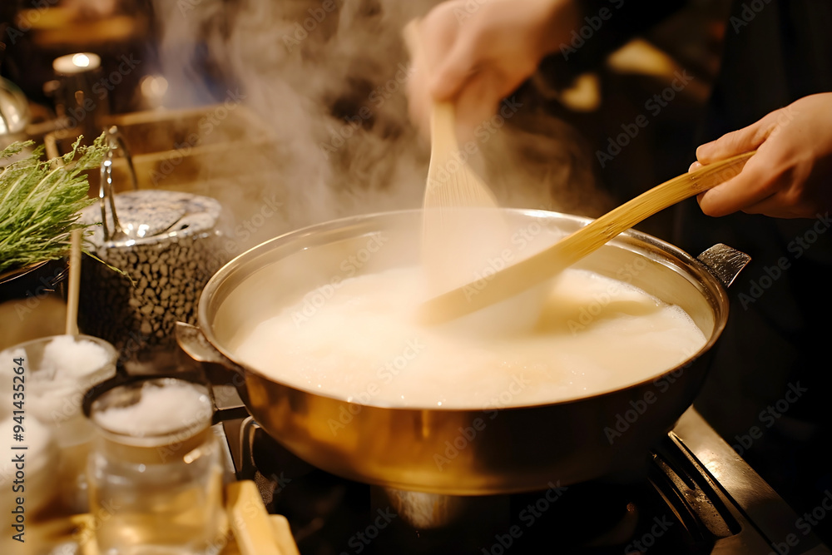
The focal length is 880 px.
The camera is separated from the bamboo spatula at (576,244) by six hundred twelve millimetres.
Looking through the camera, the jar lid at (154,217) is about seven hundred fifty-nine millimetres away.
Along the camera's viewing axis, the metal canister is seven hundred twenty-eight millimetres out.
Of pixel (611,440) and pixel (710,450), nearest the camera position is pixel (611,440).
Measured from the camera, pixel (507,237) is seven hundred twenty-two millimetres away.
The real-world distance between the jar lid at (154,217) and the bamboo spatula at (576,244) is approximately three hundred seventy-one millimetres.
